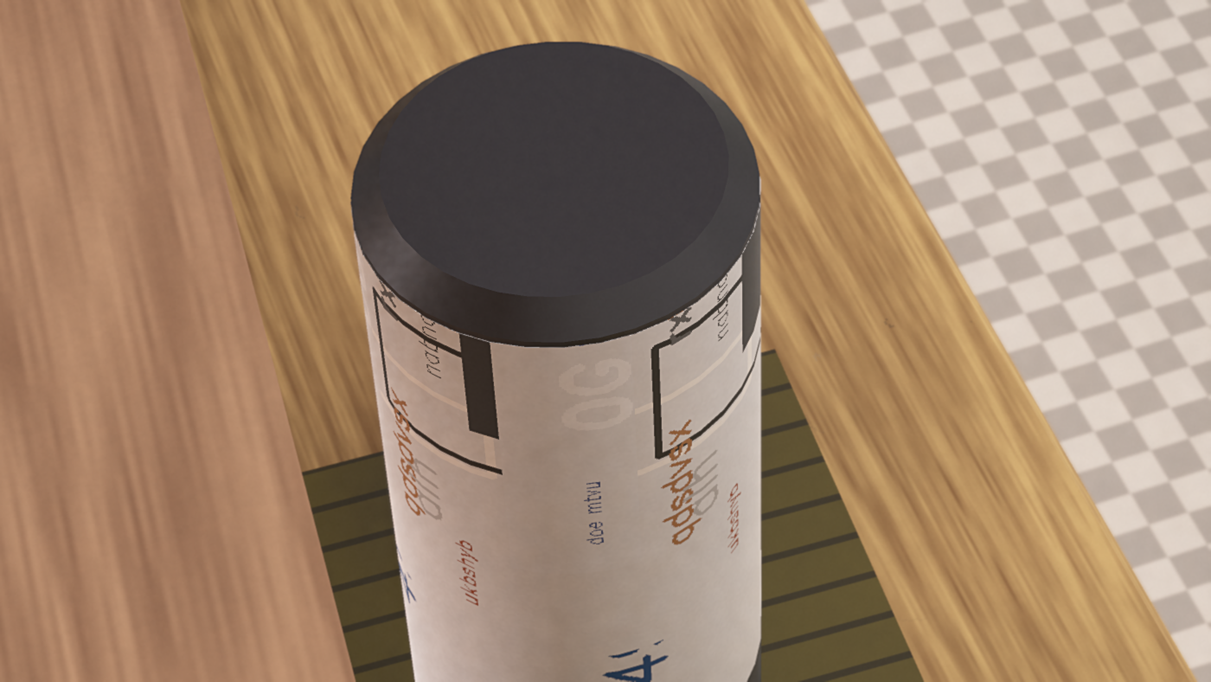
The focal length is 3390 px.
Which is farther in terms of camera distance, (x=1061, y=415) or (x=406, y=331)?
(x=1061, y=415)

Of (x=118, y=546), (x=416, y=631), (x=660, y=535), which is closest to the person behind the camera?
(x=118, y=546)

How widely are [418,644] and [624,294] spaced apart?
95 millimetres

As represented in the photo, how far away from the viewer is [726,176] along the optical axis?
0.43 m

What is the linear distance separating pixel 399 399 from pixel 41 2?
0.15 meters

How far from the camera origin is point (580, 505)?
1.465 ft

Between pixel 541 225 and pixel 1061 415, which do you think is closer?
pixel 541 225

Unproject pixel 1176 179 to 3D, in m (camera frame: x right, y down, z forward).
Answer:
(0.269, -0.076, 1.600)

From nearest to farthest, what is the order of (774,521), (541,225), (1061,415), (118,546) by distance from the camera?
(118,546) < (541,225) < (774,521) < (1061,415)

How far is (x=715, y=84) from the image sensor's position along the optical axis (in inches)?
24.86

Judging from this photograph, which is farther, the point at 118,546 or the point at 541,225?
the point at 541,225

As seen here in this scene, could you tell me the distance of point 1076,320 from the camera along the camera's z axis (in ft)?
5.07

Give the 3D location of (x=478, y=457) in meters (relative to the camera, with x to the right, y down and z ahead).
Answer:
(-0.017, 0.015, 0.442)

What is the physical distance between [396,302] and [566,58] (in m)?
0.04

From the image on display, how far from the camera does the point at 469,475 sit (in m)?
0.45

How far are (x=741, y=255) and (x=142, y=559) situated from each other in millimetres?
181

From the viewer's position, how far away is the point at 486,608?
18.45 inches

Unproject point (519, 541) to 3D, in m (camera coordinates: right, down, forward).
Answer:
(-0.012, 0.027, 0.454)

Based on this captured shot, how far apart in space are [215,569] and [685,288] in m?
0.17

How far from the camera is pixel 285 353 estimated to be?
59.3cm

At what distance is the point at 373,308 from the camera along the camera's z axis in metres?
0.44

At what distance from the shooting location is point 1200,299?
155.2cm
